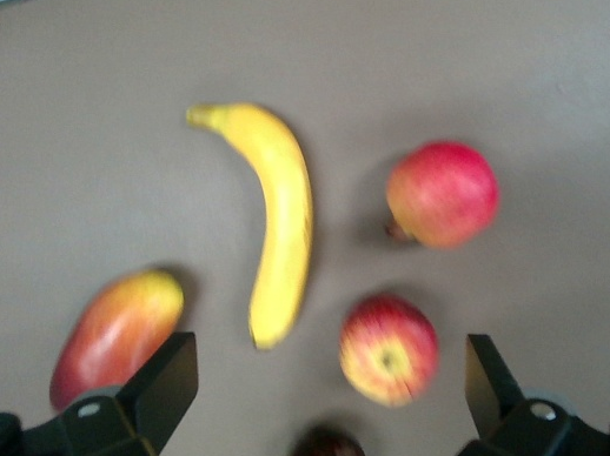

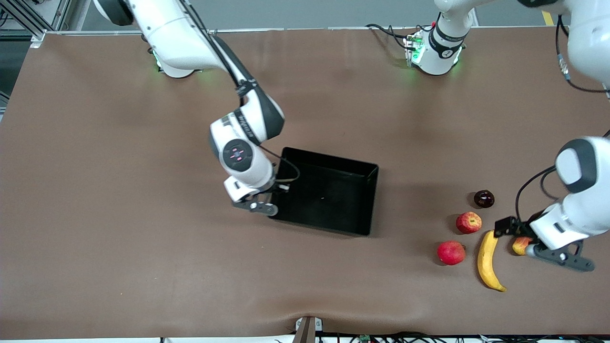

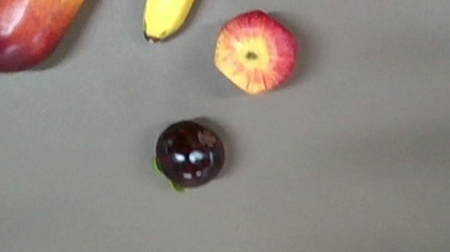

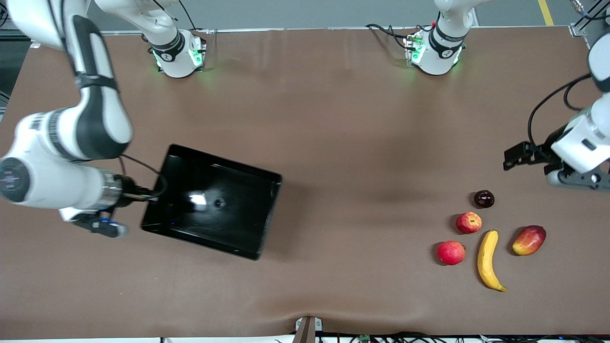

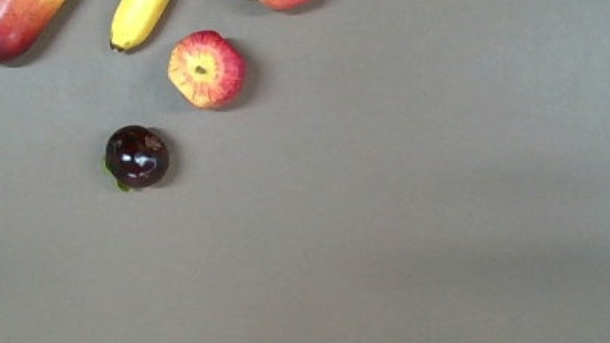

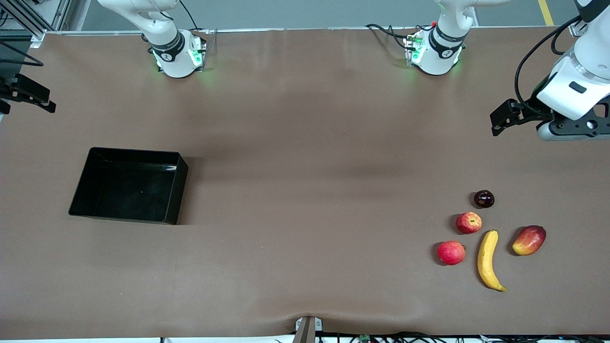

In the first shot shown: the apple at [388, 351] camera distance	30.7 centimetres
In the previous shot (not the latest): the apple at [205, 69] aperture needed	6.9 centimetres
